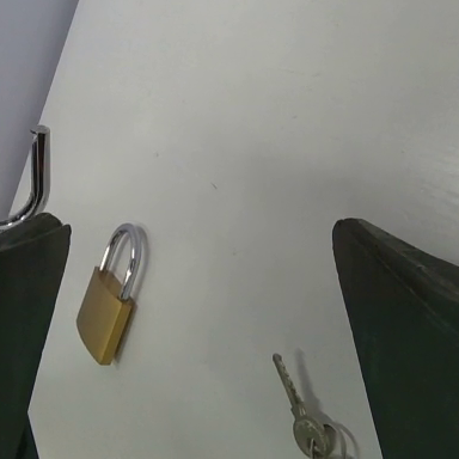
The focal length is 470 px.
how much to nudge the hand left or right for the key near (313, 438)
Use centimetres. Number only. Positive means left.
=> -4.8
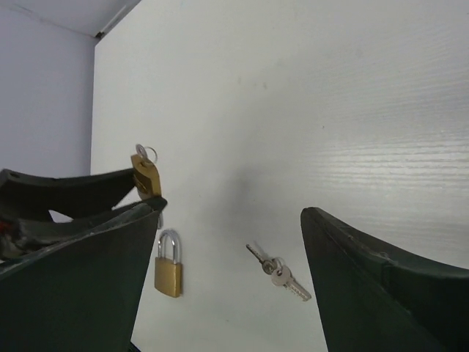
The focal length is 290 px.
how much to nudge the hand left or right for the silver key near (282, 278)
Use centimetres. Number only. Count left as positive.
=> -5.5
